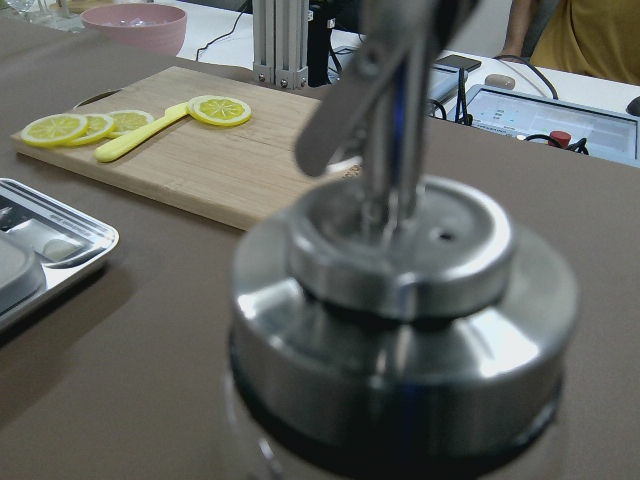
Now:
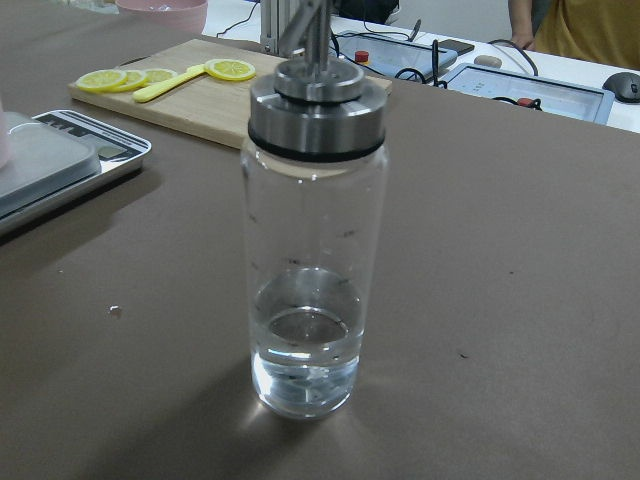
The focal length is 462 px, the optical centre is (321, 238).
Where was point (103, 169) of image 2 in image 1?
[48, 282]
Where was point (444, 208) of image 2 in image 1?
hidden
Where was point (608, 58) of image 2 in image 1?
[616, 74]
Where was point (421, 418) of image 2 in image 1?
out of view
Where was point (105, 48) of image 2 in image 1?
[64, 78]
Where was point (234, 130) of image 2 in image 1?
[230, 203]
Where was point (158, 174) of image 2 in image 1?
[129, 275]
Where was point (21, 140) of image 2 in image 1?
out of view
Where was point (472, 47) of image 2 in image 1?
[478, 63]
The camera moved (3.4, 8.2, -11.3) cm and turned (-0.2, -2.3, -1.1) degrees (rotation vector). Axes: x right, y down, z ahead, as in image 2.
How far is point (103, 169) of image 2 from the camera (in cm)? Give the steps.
Same point in image 1: (48, 282)
Lens distortion: small
Corrected for the turn = (48, 282) rotated by (0.2, 2.3, 1.1) degrees = (72, 274)
Disparity in y = 274 - 169 = 105 px
Pixels from centre = 274 - 238 = 36 px
Depth = (focal length * move down - pixels from centre * move ahead) / disparity = (462 * 8.2 - 36 * (-11.3)) / 105 = (3788.4 - (-406.8)) / 105 = 4195.2 / 105 = 40.0 cm
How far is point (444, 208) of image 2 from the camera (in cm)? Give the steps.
Same point in image 1: hidden, so can't triangulate
Depth ≈ 40.9 cm
